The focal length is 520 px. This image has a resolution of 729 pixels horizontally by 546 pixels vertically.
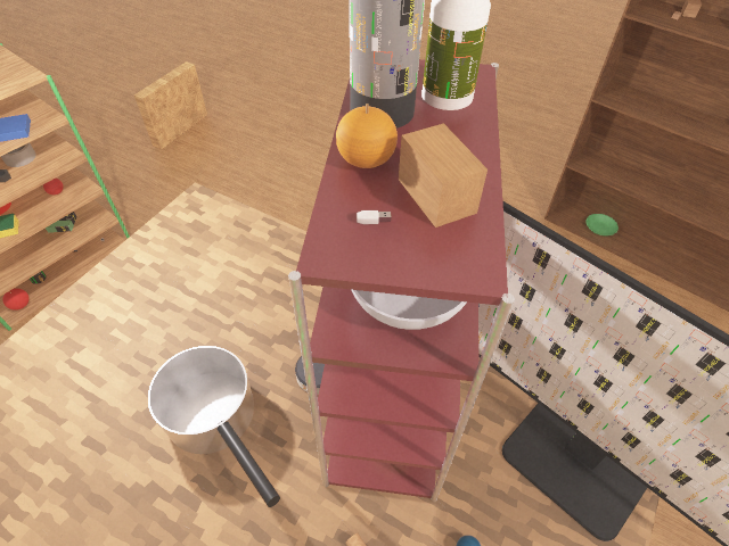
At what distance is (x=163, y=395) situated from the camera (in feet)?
3.15

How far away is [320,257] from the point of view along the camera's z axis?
474 mm

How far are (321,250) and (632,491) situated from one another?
754 millimetres

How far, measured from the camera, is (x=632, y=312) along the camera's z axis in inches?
25.23

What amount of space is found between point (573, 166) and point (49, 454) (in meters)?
1.87

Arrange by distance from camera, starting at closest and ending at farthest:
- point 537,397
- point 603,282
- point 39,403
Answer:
point 603,282
point 537,397
point 39,403

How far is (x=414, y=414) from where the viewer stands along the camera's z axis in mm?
675

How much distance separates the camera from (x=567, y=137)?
258.8 centimetres

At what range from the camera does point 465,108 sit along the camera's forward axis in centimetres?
62.7

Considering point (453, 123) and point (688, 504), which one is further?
point (688, 504)

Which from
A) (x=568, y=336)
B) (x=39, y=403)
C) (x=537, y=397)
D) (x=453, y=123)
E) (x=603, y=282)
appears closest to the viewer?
(x=453, y=123)

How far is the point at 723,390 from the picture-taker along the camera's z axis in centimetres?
60.8

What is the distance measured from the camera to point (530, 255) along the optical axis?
0.71 metres

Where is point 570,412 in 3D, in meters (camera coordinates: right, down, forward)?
(0.334, 0.227, 0.847)

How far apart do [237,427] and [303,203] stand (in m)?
1.47

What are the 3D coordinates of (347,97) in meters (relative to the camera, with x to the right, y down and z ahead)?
(-0.020, -0.216, 0.640)

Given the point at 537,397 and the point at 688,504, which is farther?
the point at 537,397

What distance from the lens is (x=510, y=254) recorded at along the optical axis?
2.433 ft

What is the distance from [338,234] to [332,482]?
56.4cm

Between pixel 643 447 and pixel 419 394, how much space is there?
1.169 ft

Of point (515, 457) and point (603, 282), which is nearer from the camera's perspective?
point (603, 282)

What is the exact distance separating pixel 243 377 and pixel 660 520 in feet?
4.13

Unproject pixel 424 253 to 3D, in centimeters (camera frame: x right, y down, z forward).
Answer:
(5.5, -1.8, 47.8)
